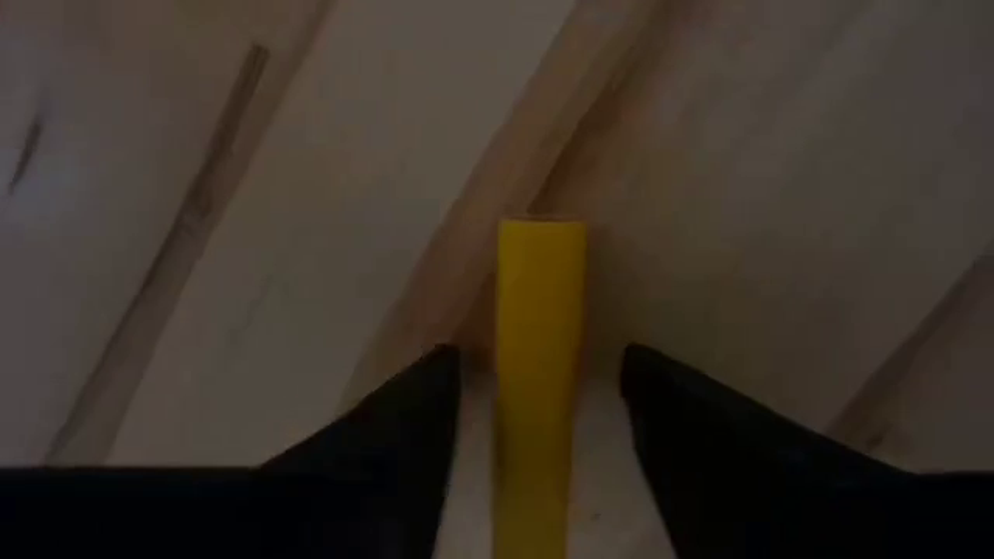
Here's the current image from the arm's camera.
tool-frame planar end effector move to the yellow bar at (x=541, y=365): left 3 mm / up 14 mm
